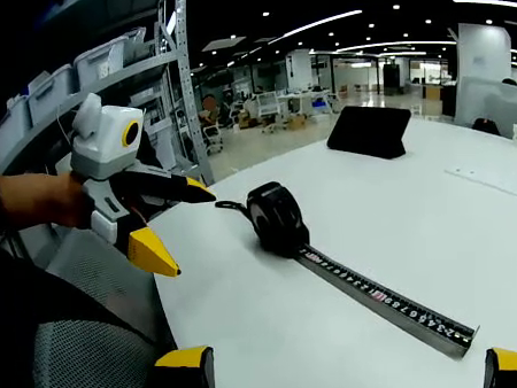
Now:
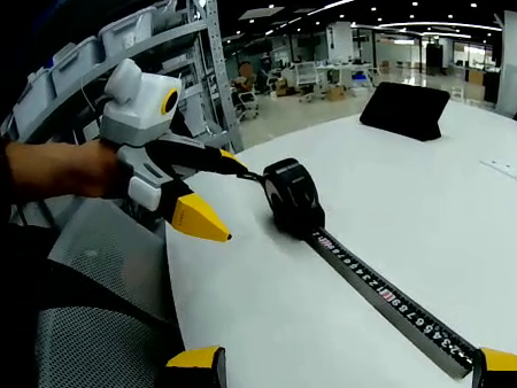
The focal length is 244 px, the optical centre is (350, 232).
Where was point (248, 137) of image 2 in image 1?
[218, 170]
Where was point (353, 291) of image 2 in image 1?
[344, 296]
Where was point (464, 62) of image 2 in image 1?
[421, 79]
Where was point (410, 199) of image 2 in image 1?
[385, 211]
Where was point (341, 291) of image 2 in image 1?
[334, 297]
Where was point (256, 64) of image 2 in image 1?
[219, 97]
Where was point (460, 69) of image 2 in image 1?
[417, 86]
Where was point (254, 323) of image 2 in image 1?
[255, 337]
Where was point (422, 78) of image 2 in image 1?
[380, 99]
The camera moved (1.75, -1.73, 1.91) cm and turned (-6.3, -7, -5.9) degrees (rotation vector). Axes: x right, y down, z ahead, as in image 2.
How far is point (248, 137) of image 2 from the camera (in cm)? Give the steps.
Same point in image 1: (218, 170)
Lens distortion: too large to triangulate
Depth by eye ≈ 275.8 cm
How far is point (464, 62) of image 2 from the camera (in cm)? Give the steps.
Same point in image 1: (421, 79)
Lens distortion: too large to triangulate
Depth by eye ≈ 407.2 cm
